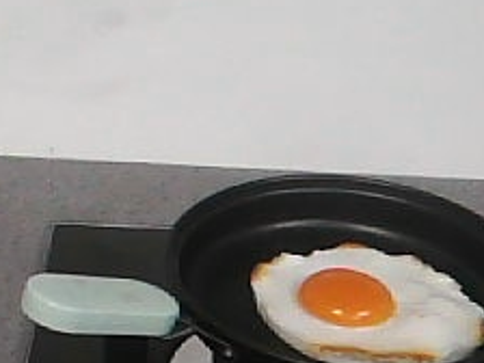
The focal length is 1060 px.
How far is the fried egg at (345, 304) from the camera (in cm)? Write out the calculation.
Actual span ≈ 10.1 cm
Edges: (258, 304), (478, 304)
Apparent span = 478 − 258 = 220 px
Depth = focal length × actual span ÷ apparent span = 1060 × 10.1 ÷ 220 = 48.7 cm
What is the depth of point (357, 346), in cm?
44.2
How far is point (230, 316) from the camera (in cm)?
45.9
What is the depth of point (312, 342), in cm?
44.2
